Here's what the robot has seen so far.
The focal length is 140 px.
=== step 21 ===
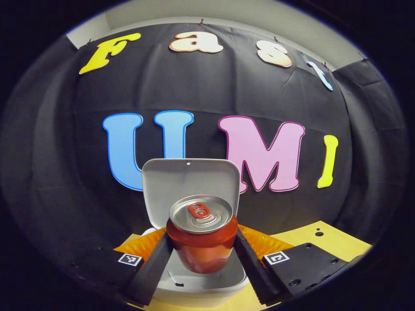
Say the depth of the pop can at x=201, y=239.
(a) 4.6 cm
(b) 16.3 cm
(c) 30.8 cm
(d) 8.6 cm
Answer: d
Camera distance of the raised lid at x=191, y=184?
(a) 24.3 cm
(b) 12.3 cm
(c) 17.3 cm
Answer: a
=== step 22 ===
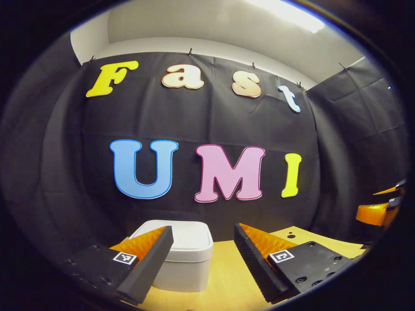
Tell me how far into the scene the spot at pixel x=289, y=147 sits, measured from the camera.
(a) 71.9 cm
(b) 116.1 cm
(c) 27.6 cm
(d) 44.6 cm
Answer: a
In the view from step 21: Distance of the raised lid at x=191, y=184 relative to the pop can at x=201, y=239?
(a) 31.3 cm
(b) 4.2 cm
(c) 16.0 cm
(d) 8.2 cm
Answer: c
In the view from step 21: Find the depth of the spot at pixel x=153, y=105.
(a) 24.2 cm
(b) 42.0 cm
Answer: b
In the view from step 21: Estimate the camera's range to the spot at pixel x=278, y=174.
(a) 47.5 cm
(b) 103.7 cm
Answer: a
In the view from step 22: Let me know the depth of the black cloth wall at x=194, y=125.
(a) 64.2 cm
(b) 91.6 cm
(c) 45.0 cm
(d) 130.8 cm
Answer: a
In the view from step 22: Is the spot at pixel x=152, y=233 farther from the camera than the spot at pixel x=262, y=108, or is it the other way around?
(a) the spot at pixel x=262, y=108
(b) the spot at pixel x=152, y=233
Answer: a
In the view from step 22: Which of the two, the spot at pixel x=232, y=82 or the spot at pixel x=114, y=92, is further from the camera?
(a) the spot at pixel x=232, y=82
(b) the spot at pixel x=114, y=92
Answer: a
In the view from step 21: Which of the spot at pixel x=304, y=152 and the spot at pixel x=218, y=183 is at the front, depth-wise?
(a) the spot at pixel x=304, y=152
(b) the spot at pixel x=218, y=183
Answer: b
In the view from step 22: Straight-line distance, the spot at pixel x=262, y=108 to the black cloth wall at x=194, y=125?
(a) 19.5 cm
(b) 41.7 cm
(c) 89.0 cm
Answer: b
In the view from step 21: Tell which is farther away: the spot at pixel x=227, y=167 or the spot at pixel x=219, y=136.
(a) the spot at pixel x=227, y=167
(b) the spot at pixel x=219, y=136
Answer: b
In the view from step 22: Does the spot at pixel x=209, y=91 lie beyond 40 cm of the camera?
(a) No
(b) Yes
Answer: b
